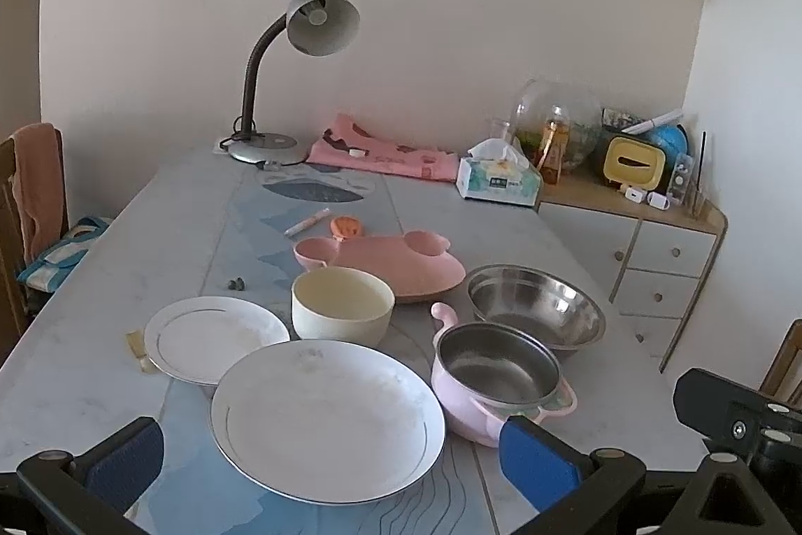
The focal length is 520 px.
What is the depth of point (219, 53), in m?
1.210
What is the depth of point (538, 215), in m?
1.034
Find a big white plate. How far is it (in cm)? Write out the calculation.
Location: (328, 429)
Opposite edges: (211, 409), (445, 435)
Span in the image = √((445 − 211)² + (435 − 409)²) = 235 px
True span ≈ 20.3 cm
Depth = focal length × true span / span in the image = 520 × 20.3 / 235 = 44.9 cm
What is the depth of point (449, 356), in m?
0.507
